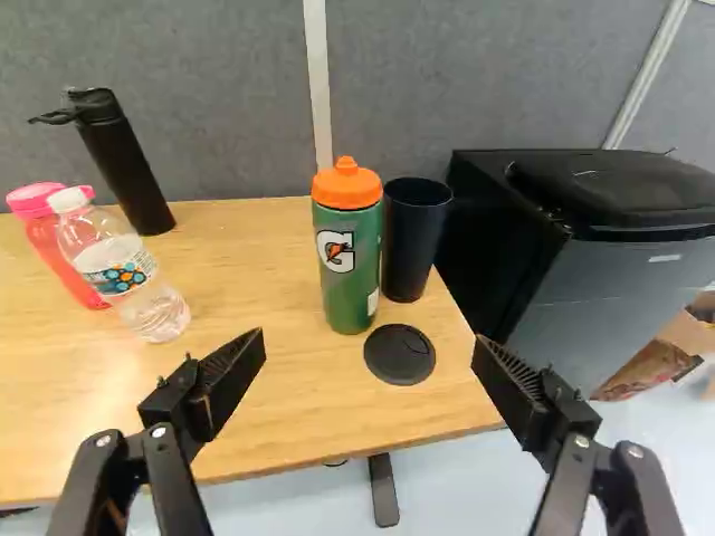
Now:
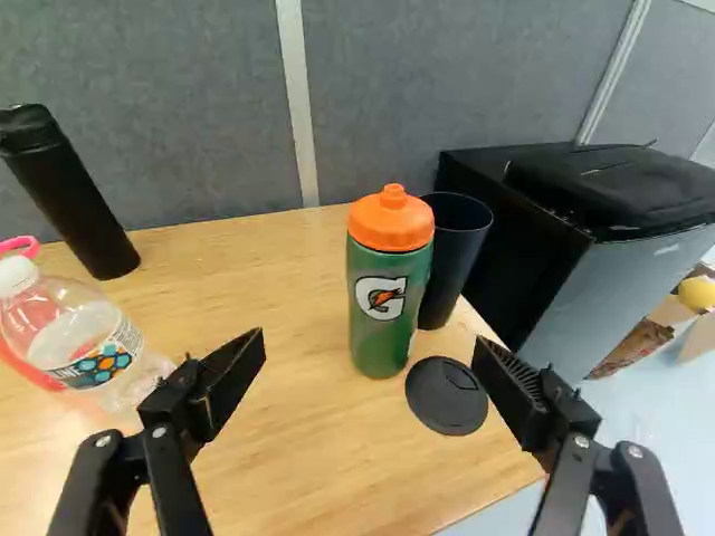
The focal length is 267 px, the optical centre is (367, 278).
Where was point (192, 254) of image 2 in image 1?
[216, 223]
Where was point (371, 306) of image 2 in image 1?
[328, 258]
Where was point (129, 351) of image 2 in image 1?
[144, 271]
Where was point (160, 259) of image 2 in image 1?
[191, 224]
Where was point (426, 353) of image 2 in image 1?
[393, 320]
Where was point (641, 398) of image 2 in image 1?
[656, 427]
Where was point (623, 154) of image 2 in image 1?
[632, 160]
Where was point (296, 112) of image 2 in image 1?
[317, 107]
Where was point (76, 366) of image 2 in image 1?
[104, 273]
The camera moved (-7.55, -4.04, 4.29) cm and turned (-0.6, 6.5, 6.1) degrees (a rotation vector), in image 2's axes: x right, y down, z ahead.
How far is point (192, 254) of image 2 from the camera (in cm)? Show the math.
In image 1: (216, 223)
Lens distortion: small
With the camera's turn undone = (216, 223) rotated by (0.6, -6.5, -6.1) degrees = (167, 235)
Parallax in x = 167 − 192 = -25 px
Pixels from centre = 167 − 367 = -200 px
Depth = (focal length × move right − pixels from centre × move ahead) ÷ parallax = (267 × (-7.55) − (-200) × 4.29) ÷ (-25) = (-2015.85 − (-858)) ÷ (-25) = -1157.85 ÷ (-25) = 46.3 cm
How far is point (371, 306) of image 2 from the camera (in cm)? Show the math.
In image 1: (328, 258)
Lens distortion: small
With the camera's turn undone = (328, 258) rotated by (0.6, -6.5, -6.1) degrees = (294, 261)
Parallax in x = 294 − 371 = -77 px
Pixels from centre = 294 − 367 = -73 px
Depth = (focal length × move right − pixels from centre × move ahead) ÷ parallax = (267 × (-7.55) − (-73) × 4.29) ÷ (-77) = (-2015.85 − (-313.17)) ÷ (-77) = -1702.68 ÷ (-77) = 22.1 cm
